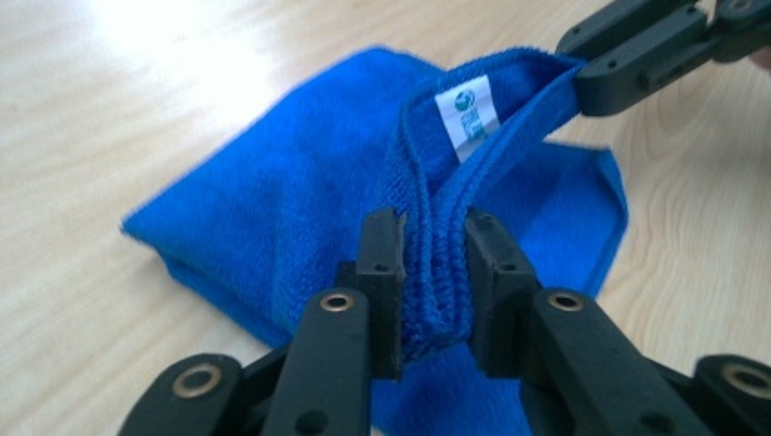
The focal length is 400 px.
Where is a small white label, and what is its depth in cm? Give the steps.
Position in the image: (466, 109)
Endpoints: (445, 129), (493, 110)
Apparent span = √((493 - 445)² + (129 - 110)²) = 52 px
Real span ≈ 1.8 cm
Distance from the camera = focal length · real span / apparent span = 400 · 1.8 / 52 = 13.8 cm
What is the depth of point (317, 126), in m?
0.162
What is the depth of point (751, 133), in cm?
22.8
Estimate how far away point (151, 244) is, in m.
0.120
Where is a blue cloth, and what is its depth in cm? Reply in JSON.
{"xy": [346, 153], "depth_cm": 15.7}
